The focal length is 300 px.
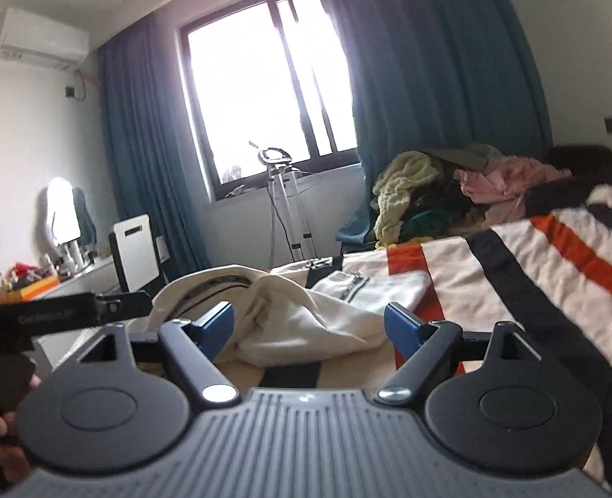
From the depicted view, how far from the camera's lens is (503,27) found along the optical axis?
1.31 meters

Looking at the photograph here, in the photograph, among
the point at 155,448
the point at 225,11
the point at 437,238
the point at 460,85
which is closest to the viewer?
the point at 155,448

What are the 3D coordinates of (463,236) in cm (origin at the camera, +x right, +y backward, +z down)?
(72.3, -124.7, -5.4)

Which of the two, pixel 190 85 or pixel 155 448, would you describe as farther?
pixel 190 85

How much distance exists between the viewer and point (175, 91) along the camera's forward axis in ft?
6.04

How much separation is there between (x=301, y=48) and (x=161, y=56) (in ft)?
3.54

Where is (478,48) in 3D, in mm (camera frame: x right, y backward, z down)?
(1142, -1414, -1309)

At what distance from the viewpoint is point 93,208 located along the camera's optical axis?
1792 mm

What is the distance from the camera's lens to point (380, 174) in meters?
1.67

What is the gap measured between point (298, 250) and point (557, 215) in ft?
4.33

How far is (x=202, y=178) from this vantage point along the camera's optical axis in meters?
1.99

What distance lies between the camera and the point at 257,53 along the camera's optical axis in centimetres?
184.8

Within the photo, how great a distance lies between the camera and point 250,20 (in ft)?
5.84

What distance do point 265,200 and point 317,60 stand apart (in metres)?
1.05

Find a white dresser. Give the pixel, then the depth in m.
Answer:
[77, 280], 1.173 m

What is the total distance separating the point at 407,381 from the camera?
0.206 feet

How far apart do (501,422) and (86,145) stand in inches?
99.87

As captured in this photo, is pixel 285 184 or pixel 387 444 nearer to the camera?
pixel 387 444
